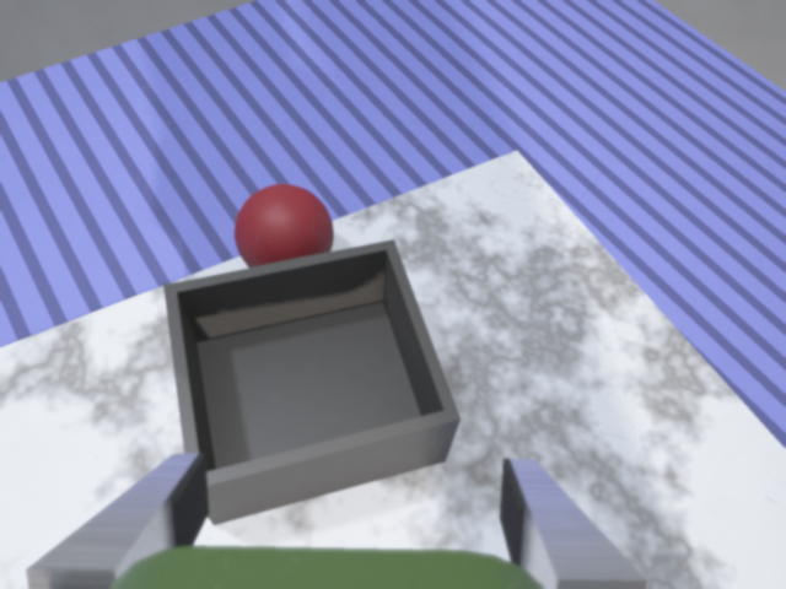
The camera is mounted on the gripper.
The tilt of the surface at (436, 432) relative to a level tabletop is 90 deg.
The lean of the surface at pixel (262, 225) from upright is 55 deg.
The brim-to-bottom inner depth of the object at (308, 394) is 4 centimetres.
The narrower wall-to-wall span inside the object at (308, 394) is 7 centimetres.
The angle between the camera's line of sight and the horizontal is 56 deg.
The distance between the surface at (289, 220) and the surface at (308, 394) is 7 centimetres.
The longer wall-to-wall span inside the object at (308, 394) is 8 centimetres.
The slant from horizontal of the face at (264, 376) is 0 deg.
